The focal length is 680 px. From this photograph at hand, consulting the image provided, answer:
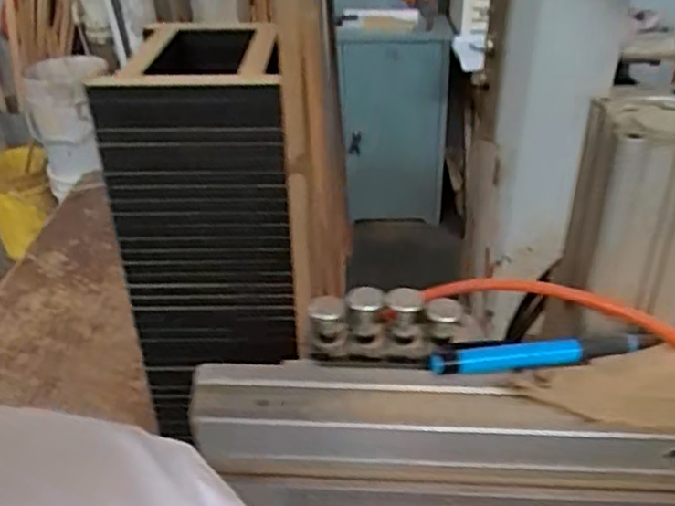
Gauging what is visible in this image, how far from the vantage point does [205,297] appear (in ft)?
2.557

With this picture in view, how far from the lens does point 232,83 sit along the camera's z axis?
25.08 inches

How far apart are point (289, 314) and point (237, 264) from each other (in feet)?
0.279

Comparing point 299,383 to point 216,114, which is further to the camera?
point 216,114

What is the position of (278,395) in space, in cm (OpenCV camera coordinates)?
(-3.1, 7.5, 35.9)

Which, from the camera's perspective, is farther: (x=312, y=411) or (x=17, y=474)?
(x=312, y=411)

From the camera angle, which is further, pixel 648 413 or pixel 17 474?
pixel 648 413

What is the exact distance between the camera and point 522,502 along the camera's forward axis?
1.219ft

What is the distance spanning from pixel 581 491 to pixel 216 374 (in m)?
0.206

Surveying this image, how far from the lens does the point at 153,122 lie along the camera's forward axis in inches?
26.21

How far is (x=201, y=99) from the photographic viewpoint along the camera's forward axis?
0.646m

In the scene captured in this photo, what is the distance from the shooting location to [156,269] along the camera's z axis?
752 mm

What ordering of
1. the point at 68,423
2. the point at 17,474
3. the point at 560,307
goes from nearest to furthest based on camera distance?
the point at 17,474
the point at 68,423
the point at 560,307

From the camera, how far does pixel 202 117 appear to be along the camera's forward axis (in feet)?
2.154

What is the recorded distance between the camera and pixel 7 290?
5.188 ft

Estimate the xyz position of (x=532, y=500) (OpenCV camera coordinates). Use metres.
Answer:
(0.106, 0.135, 0.370)

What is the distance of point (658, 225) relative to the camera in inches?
13.23

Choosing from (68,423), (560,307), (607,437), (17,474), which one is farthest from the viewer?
(560,307)

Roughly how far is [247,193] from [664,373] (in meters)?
0.459

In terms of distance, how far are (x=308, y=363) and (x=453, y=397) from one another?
81 millimetres

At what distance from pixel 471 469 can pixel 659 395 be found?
103mm

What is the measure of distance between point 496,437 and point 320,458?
0.308 feet

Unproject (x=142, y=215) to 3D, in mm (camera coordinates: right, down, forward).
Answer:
(-208, -40, 721)
